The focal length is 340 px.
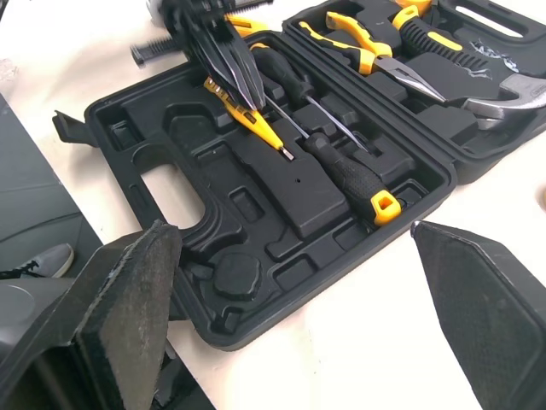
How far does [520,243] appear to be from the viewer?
22.4cm

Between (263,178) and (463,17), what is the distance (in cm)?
26.1

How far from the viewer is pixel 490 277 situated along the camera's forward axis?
6.6 cm

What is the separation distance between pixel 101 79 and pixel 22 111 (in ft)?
0.268

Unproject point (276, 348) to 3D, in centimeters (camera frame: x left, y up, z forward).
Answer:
(-0.2, -8.6, 19.6)

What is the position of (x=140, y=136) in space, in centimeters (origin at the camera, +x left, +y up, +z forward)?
(10.8, 5.4, 27.0)

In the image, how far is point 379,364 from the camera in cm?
18.9

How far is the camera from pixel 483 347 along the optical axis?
68mm

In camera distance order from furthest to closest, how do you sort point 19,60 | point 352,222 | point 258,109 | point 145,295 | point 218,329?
point 19,60 > point 258,109 > point 352,222 > point 218,329 > point 145,295

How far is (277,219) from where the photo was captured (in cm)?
22.7

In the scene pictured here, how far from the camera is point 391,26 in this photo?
32.4cm

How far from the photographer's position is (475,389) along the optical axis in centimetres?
7.1

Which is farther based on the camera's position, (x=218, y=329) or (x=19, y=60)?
(x=19, y=60)

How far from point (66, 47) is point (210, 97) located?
234 millimetres

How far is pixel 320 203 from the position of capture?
22.4 centimetres

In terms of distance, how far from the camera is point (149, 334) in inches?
2.90

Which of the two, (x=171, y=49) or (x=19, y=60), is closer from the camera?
(x=171, y=49)

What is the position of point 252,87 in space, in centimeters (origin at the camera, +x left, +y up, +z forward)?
(1.7, 8.8, 25.7)

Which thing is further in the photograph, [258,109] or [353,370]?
[258,109]

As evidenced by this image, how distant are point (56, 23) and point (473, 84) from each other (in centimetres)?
47.9

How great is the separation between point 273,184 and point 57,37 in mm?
365

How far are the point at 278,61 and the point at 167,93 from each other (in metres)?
0.101

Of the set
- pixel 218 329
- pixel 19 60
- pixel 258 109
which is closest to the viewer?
pixel 218 329
